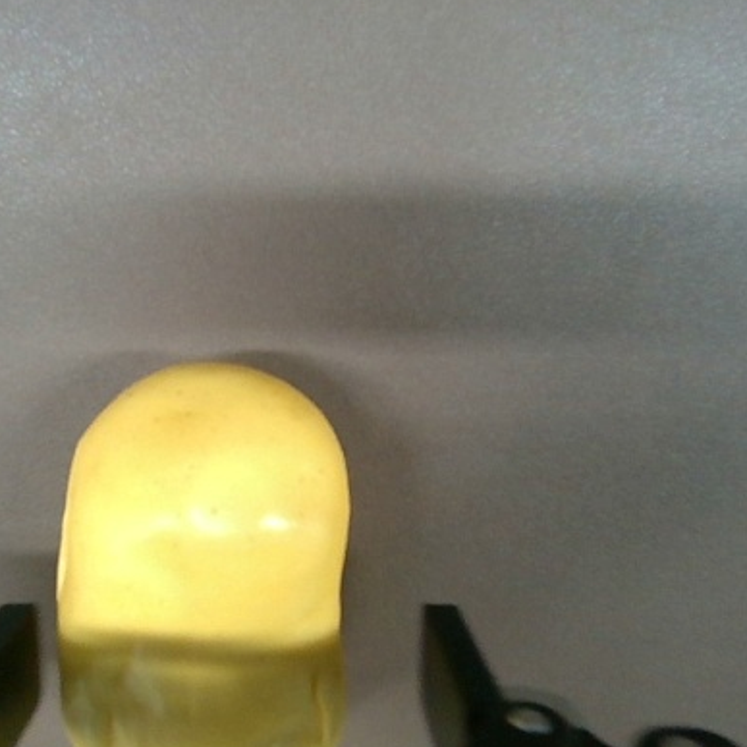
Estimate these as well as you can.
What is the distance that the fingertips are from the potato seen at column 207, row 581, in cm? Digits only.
4.6
